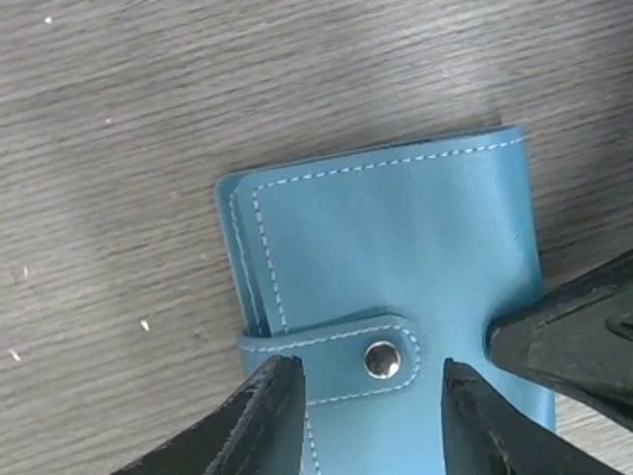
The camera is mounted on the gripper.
Input: What's the camera depth reading for point (85, 122)?
[A] 17.3 cm [B] 27.6 cm
Output: A
Input: what's the real distance point (119, 341) to point (85, 122)
[A] 1.8 cm [B] 1.0 cm [C] 5.7 cm [D] 3.2 cm
Output: C
Input: Estimate the camera's range to point (564, 465).
[A] 13.2 cm [B] 8.1 cm
Output: B
Input: How far off is point (224, 129) from point (202, 199)?
[A] 3.8 cm [B] 1.9 cm
Output: B
Input: How far apart, point to point, are point (564, 465) and point (5, 231)?
[A] 14.9 cm [B] 9.8 cm
Output: A
Input: Point (119, 341) is how far from the camera?
[A] 30.9 cm [B] 18.4 cm
Output: B
